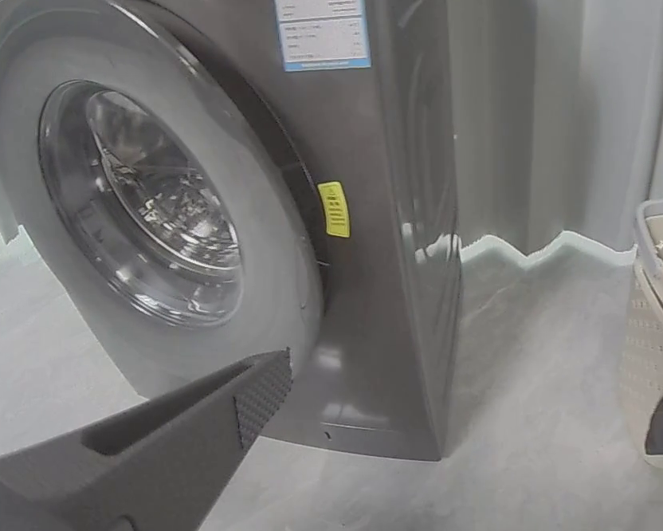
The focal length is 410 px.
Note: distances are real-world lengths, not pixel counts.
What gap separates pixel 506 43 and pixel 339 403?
0.693 metres

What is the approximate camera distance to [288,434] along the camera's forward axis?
0.707m

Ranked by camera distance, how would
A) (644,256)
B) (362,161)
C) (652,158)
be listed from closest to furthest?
(362,161)
(644,256)
(652,158)

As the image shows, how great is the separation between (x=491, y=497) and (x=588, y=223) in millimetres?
670

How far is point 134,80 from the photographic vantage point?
0.320 metres

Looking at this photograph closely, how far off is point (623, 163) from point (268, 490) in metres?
0.923

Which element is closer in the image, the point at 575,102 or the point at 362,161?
the point at 362,161

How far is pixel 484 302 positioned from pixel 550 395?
0.877ft

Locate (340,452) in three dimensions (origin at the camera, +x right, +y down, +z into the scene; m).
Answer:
(0.003, 0.314, 0.713)

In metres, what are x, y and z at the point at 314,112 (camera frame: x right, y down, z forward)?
(-0.017, -0.116, 0.314)

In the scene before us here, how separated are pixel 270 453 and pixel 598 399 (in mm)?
569

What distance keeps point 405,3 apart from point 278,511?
0.721 metres

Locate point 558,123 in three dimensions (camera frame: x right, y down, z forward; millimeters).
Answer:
(455, -280, 721)

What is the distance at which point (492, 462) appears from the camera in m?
0.623

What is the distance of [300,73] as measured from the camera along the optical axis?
29.6 centimetres

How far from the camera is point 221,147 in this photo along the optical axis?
316mm

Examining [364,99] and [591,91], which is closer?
[364,99]

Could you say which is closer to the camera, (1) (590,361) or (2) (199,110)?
(2) (199,110)

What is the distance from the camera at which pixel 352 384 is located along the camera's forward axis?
54.0 cm

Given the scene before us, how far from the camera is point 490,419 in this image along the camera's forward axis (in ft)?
2.234

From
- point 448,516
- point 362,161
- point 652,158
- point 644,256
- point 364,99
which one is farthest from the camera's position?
point 652,158

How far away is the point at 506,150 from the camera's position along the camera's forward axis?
812mm

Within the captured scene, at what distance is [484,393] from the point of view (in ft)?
2.368
